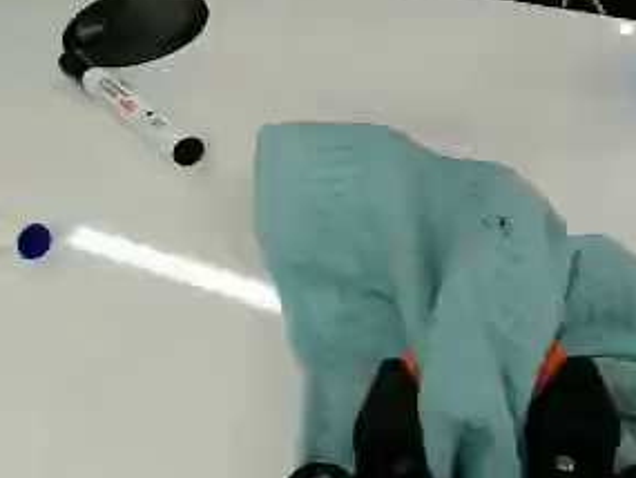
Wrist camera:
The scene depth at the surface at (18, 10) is 43.9 centimeters.
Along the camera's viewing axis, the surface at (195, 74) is 35.6 centimeters out.
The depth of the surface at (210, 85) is 34.6 centimeters.
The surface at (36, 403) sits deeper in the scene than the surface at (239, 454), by 3.5 centimeters.
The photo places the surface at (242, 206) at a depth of 28.4 centimeters.
